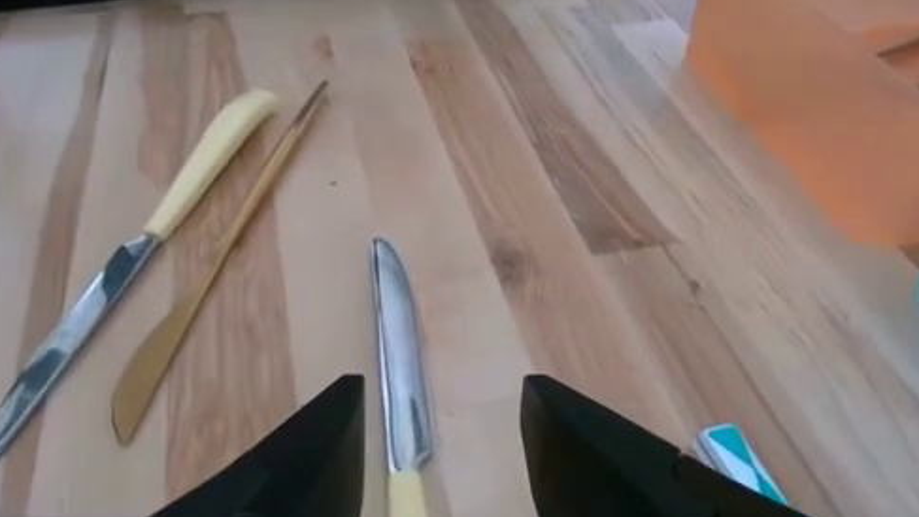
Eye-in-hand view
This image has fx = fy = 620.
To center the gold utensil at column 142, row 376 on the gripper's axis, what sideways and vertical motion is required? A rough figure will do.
left: 10 cm; down: 5 cm
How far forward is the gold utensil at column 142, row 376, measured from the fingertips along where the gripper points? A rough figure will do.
11 cm
